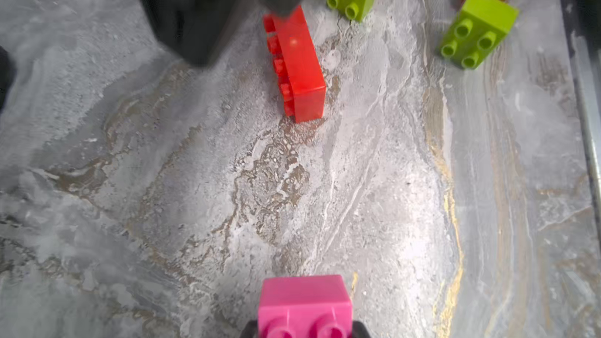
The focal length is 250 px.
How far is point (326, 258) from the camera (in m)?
0.150
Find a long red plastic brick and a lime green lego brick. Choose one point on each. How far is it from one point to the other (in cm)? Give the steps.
Long red plastic brick: pixel (297, 67), depth ≈ 14.3 cm
Lime green lego brick: pixel (484, 21), depth ≈ 15.5 cm
Gap across the image ≈ 12.1 cm
Depth gap = 15.5 - 14.3 = 1.2 cm
Total distance = √(gap across the image² + depth gap²) = √(12.1² + 1.2²) = 12.2 cm
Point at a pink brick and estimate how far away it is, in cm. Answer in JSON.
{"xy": [304, 315], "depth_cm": 8.2}
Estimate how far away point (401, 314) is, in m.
0.145
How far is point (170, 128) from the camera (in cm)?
16.4
